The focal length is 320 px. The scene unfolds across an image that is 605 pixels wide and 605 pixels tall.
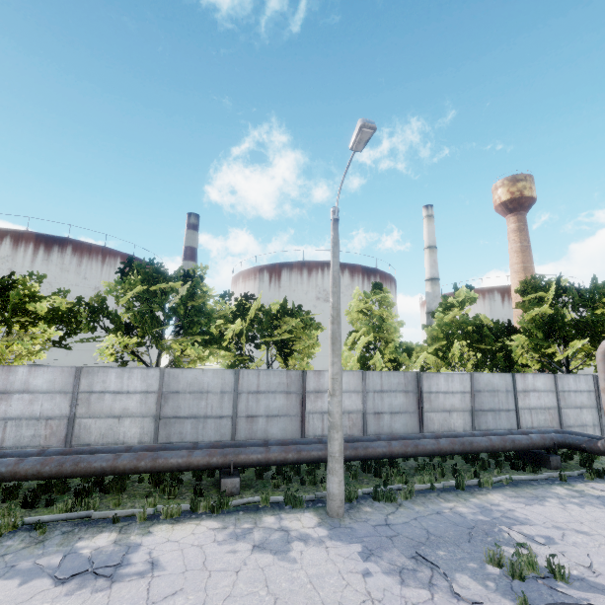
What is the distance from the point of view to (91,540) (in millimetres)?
6978

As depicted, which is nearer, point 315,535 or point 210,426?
point 315,535

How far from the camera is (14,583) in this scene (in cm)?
555

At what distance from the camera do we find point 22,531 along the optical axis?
286 inches

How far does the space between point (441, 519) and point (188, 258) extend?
7187cm

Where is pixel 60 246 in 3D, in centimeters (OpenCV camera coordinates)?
(-5362, -1232, 6909)

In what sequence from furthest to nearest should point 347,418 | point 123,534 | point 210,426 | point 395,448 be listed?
1. point 347,418
2. point 210,426
3. point 395,448
4. point 123,534

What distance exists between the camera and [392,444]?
11.3 meters

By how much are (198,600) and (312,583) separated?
202cm

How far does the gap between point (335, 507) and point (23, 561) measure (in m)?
6.84

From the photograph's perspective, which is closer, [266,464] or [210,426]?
[266,464]

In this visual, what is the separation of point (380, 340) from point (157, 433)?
1198 cm

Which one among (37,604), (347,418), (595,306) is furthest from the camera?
(595,306)

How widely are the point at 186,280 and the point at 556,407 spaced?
21.5m

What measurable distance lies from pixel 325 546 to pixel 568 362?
72.4ft

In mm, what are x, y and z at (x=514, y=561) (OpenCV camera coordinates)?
(4474, 5477, 6701)

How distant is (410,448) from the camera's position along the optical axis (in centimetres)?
1138

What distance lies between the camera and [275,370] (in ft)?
44.0

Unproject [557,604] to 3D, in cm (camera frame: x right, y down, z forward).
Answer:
(435, 518, 544)

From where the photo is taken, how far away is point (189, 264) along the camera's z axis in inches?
2822

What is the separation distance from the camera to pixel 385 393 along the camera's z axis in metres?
14.8

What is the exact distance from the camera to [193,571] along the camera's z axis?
603 centimetres

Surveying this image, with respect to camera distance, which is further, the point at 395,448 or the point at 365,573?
the point at 395,448
